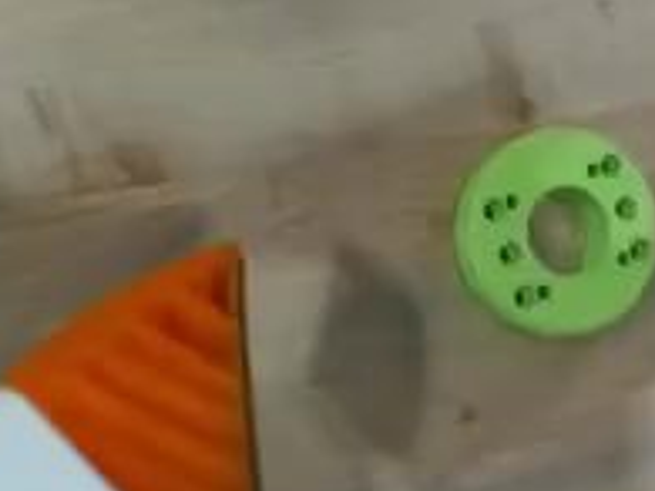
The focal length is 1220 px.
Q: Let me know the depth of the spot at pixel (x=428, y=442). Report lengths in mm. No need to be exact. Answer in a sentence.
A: From the viewpoint of this photo, the spot at pixel (x=428, y=442) is 552 mm away.
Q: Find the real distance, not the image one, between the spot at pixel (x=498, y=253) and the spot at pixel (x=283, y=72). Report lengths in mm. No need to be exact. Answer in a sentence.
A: The spot at pixel (x=498, y=253) and the spot at pixel (x=283, y=72) are 126 mm apart.
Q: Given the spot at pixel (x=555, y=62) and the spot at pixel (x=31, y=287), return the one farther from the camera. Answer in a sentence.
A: For the spot at pixel (x=555, y=62) versus the spot at pixel (x=31, y=287), the deeper object is the spot at pixel (x=555, y=62).
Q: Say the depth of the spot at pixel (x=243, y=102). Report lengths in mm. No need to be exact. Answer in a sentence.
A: From where the picture was taken, the spot at pixel (x=243, y=102) is about 546 mm away.
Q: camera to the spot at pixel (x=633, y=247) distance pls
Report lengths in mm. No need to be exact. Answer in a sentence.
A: The spot at pixel (x=633, y=247) appears at a camera distance of 574 mm.
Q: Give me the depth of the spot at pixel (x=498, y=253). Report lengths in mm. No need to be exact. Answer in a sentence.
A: The spot at pixel (x=498, y=253) lies at roughly 549 mm from the camera.
